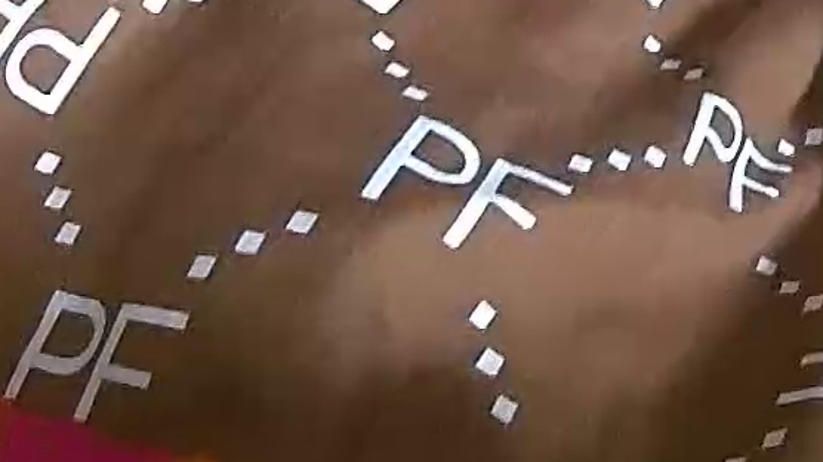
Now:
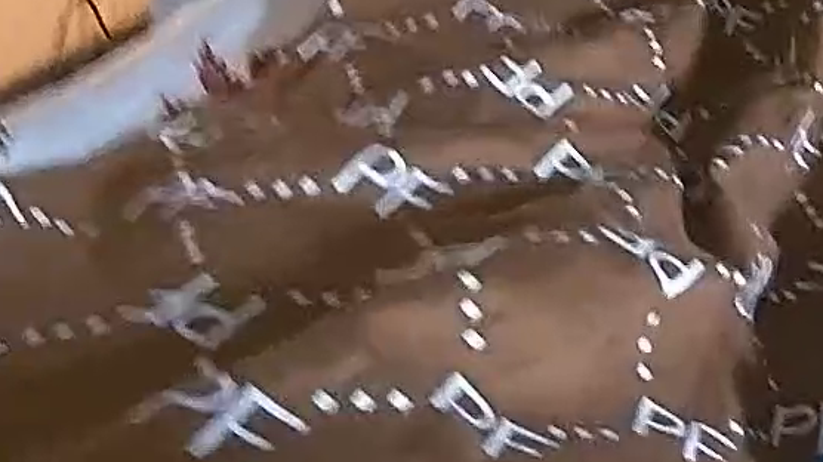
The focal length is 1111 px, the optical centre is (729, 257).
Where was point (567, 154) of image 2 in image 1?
out of view
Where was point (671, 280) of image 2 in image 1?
out of view
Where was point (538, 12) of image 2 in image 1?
out of view
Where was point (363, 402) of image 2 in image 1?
out of view
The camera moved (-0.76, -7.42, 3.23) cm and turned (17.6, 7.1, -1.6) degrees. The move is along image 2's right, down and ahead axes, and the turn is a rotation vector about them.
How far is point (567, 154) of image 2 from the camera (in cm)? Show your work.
Match in image 1: out of view, so can't triangulate
Depth by eye ≈ 43.0 cm
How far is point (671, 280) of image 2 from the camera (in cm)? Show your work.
Match in image 1: out of view, so can't triangulate
Depth by eye ≈ 36.5 cm
